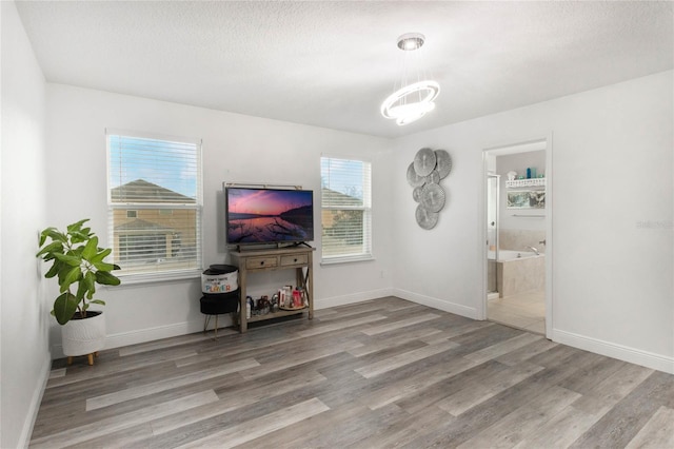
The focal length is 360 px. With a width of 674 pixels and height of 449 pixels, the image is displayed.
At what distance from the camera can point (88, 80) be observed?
327cm

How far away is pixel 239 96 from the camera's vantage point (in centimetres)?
370

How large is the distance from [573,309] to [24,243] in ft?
15.1

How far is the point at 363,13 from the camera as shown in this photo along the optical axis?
2158mm

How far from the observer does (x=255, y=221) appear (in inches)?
166

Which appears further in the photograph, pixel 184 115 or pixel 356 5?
pixel 184 115

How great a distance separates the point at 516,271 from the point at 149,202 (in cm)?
536

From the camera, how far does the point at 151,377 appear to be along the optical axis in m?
2.96

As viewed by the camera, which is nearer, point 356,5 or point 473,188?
point 356,5

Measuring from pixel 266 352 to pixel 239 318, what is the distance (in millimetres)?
762

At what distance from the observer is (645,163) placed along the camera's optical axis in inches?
124

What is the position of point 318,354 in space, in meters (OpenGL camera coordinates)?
(-0.17, -1.23, -3.44)

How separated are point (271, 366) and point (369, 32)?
2.74 meters

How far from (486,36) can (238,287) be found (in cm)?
329

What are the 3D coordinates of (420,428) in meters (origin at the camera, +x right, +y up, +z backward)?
(0.52, -1.26, -2.25)

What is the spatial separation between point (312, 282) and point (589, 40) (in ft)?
11.6

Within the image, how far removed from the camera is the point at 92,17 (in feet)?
7.34

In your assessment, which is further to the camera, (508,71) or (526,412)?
(508,71)

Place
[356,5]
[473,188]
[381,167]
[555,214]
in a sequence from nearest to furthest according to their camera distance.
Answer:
[356,5], [555,214], [473,188], [381,167]

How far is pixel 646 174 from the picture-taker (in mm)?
3145

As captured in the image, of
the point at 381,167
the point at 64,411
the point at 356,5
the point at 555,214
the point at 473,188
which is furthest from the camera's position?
the point at 381,167

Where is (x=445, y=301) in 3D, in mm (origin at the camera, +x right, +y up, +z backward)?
(1473, -1046, -4910)

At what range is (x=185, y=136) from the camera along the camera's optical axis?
13.1 ft
